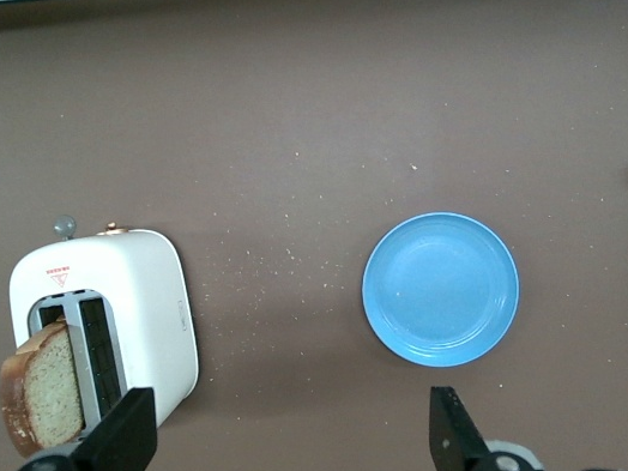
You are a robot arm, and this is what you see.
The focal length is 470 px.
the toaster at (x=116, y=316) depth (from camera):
47 centimetres
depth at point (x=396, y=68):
60 centimetres
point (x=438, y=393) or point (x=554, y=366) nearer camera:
Point (x=438, y=393)
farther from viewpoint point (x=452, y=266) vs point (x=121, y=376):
Point (x=452, y=266)
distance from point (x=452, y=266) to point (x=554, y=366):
19 centimetres
